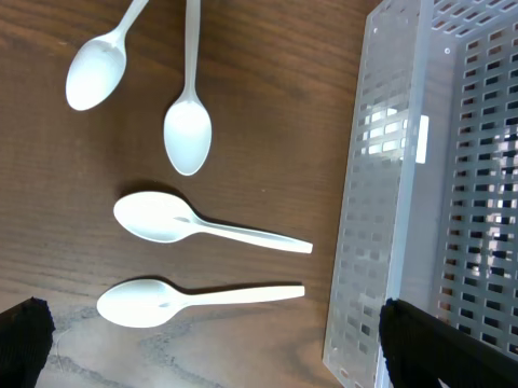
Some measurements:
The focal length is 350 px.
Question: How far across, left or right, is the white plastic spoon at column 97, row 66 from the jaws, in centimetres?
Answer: 8.5cm left

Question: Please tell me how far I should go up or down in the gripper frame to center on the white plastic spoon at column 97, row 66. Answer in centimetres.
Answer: 4.4cm up

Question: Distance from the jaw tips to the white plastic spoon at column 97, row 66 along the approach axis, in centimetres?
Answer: approximately 20.6cm

